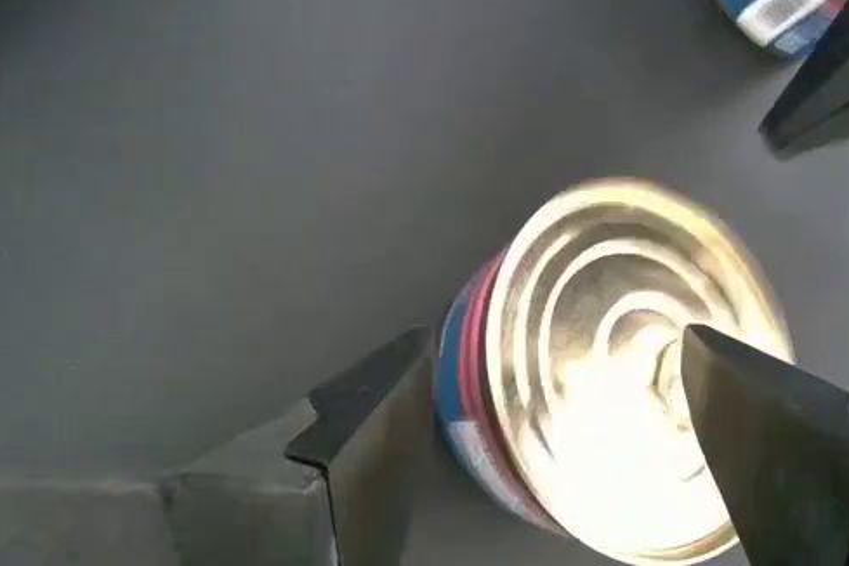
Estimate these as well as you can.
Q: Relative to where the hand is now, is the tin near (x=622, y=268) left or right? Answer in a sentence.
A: To reach the tin near (x=622, y=268), the hand has to go right.
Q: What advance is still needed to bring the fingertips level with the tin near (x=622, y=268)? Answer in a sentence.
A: Depth-wise, along the approach, the tin near (x=622, y=268) lies in front of the fingers by 25 millimetres.
